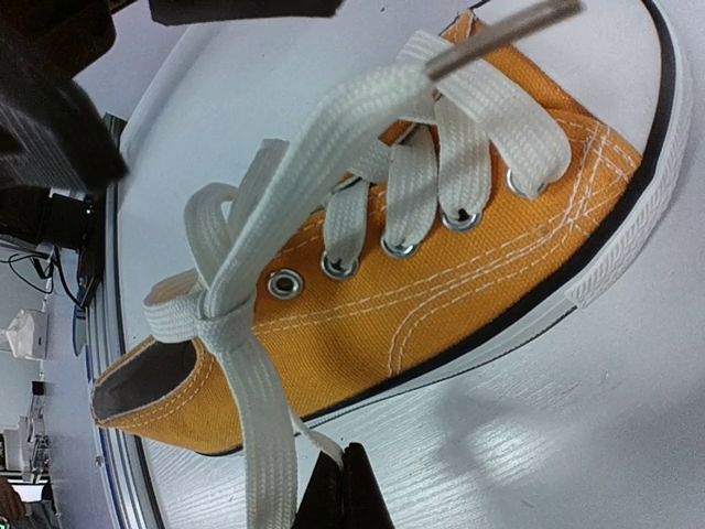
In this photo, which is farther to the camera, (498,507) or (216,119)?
(216,119)

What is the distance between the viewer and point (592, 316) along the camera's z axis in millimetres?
92

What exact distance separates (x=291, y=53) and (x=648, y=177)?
21.9 centimetres

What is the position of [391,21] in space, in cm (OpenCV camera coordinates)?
(2.4, -12.5, 16.6)

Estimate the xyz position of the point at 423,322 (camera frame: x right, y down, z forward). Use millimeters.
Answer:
(19, 14, 90)

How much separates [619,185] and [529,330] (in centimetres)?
4.1

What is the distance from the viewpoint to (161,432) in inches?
5.02

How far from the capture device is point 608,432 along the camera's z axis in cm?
8.1

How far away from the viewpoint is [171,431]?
0.416 ft

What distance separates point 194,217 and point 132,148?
0.426 metres

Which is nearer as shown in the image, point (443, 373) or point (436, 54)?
point (436, 54)

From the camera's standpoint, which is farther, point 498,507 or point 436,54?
point 498,507

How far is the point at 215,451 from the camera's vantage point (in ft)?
0.443

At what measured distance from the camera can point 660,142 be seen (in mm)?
61

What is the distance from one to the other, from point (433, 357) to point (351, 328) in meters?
0.022

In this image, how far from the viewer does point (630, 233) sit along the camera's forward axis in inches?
2.72

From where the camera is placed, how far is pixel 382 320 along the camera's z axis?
3.71 inches

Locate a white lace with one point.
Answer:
(261,441)
